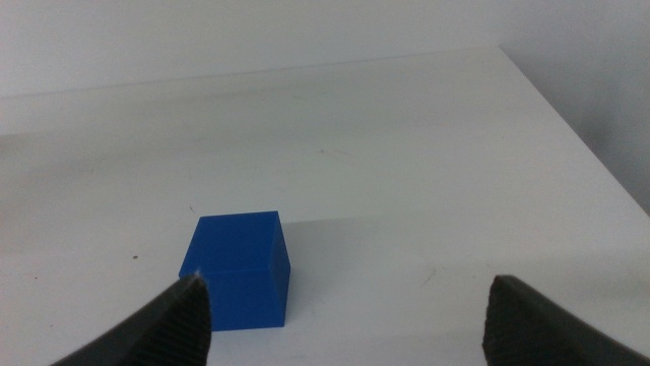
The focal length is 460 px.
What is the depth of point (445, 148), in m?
0.420
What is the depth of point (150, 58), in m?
0.633
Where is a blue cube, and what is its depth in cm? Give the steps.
Position in the image: (238, 257)
Edges: (230, 215), (238, 329)
Size in pixels = √((238 − 230)² + (329 − 215)²) = 114 px
Real size ≈ 6.8 cm
Depth = focal length × real size / size in pixels = 460 × 6.8 / 114 = 27.4 cm
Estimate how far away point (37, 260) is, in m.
0.358
